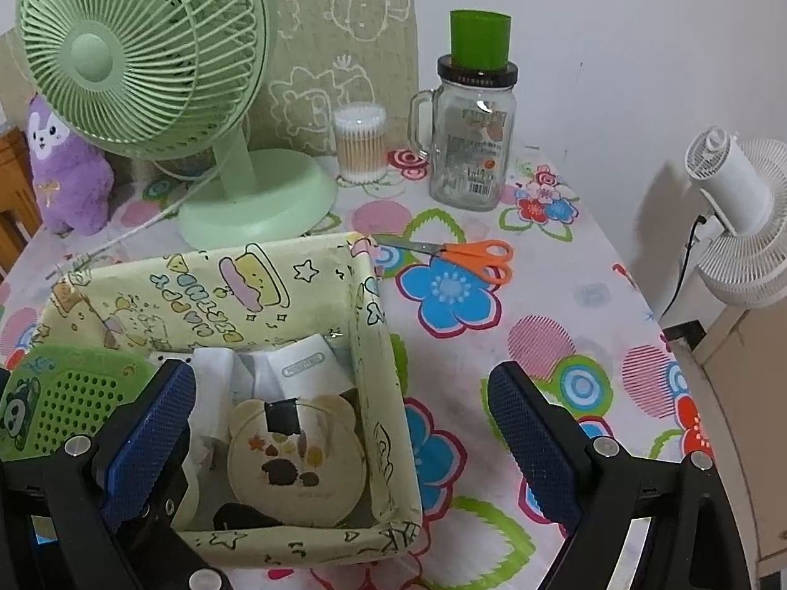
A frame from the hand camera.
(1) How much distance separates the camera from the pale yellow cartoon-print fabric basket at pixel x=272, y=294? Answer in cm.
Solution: 22.1 centimeters
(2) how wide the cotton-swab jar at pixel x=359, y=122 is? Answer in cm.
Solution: 5.2 centimeters
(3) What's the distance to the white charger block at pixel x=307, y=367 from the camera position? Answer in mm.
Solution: 220 millimeters
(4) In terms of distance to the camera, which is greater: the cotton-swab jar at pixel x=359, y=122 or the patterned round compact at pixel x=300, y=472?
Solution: The cotton-swab jar
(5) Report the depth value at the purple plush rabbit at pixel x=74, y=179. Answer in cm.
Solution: 37.1 centimeters
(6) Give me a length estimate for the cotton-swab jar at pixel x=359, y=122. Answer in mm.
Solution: 89 millimeters
